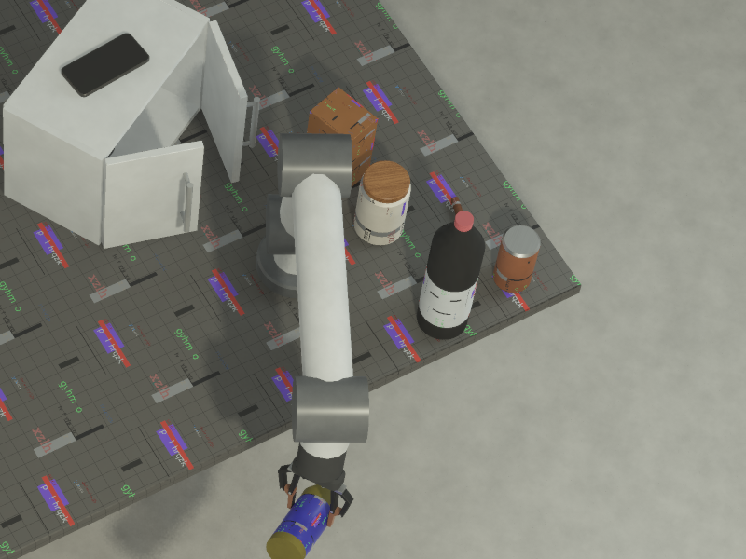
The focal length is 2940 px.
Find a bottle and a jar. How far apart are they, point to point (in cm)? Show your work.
Bottle: at (301, 524), depth ≈ 463.2 cm
Jar: at (382, 202), depth ≈ 496.1 cm
Offset in the image plane ≈ 53.3 cm
Depth offset = 496.1 − 463.2 = 32.9 cm
Distance = √(offset in the image plane² + depth offset²) = √(53.3² + 32.9²) = 62.6 cm
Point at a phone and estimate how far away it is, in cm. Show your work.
Position in the image: (104, 64)
Edge pixels: (70, 84), (140, 45)
Size in the image = √((140 − 70)² + (84 − 45)²) = 80 px
Actual size ≈ 14.1 cm
Distance from the camera = focal length × actual size ÷ size in the image = 2940 × 14.1 ÷ 80 = 518.2 cm
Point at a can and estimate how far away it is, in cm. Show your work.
Position in the image: (517, 258)
Edge pixels: (498, 254), (534, 263)
Size in the image = √((534 − 498)² + (263 − 254)²) = 37 px
Actual size ≈ 6.3 cm
Distance from the camera = focal length × actual size ÷ size in the image = 2940 × 6.3 ÷ 37 = 500.6 cm
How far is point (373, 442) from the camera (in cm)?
569.0
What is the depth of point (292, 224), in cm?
482.8
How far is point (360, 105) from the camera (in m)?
5.022
